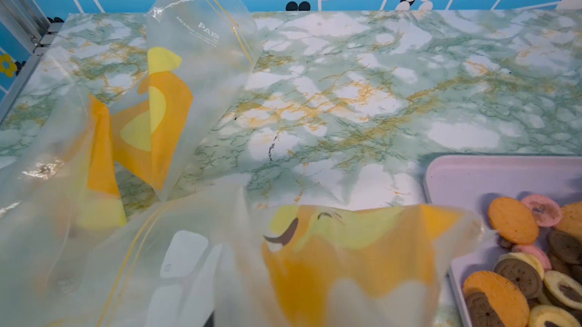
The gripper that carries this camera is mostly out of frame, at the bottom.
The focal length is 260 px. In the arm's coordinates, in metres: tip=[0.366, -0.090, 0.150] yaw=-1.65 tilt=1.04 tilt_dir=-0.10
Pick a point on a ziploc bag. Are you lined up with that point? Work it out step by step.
Ziploc bag: at (205, 48)
Where the gripper would land if lowered vertically: (273, 325)
Gap right in the image ≈ -0.073 m
Gap up in the image ≈ 0.231 m
Image right, in the arm's axes = (cos(yaw), sin(yaw)) = (cos(-1.65), sin(-1.65)) = (-0.079, -0.997)
Image up, in the arm's axes = (-sin(yaw), cos(yaw)) = (0.997, -0.079)
Move = gap right × image right + gap up × image up = -0.073 × (-0.079, -0.997) + 0.231 × (0.997, -0.079) = (0.236, 0.055) m
Goal = tip + move = (0.366, -0.090) + (0.236, 0.055) = (0.602, -0.035) m
Distance to move = √(0.236² + 0.055²) = 0.242 m
Lined up (within 0.02 m)? 0.242 ≥ 0.02, so no
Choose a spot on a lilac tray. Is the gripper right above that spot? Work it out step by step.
Lilac tray: at (464, 180)
Where the gripper would land if lowered vertically: (273, 325)
Gap right in the image ≈ 0.205 m
Gap up in the image ≈ 0.125 m
Image right, in the arm's axes = (cos(yaw), sin(yaw)) = (cos(-1.65), sin(-1.65)) = (-0.079, -0.997)
Image up, in the arm's axes = (-sin(yaw), cos(yaw)) = (0.997, -0.079)
Move = gap right × image right + gap up × image up = 0.205 × (-0.079, -0.997) + 0.125 × (0.997, -0.079) = (0.108, -0.214) m
Goal = tip + move = (0.366, -0.090) + (0.108, -0.214) = (0.474, -0.304) m
Distance to move = √(0.108² + (-0.214)²) = 0.240 m
Lined up (within 0.02 m)? 0.240 ≥ 0.02, so no
